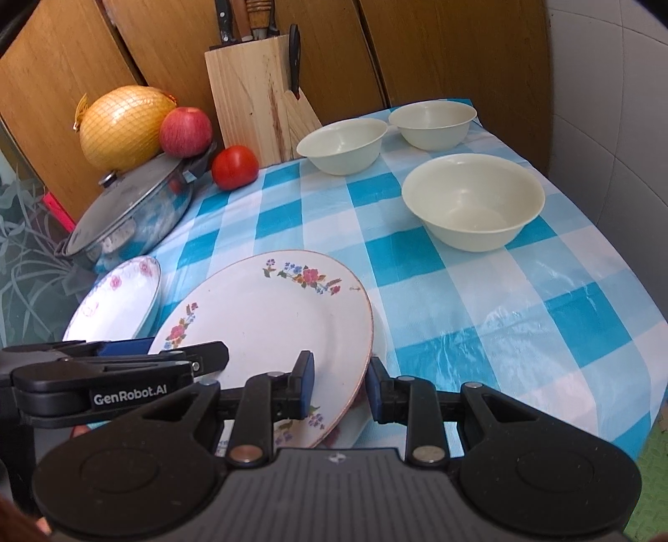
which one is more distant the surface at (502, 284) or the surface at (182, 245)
The surface at (182, 245)
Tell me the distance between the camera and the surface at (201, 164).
0.400 m
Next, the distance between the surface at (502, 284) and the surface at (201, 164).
0.415 m
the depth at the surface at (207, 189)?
0.482 m
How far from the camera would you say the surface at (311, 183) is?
0.380 m
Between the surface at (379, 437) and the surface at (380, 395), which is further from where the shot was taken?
The surface at (379, 437)
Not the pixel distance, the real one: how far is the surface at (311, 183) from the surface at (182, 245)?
0.191 m
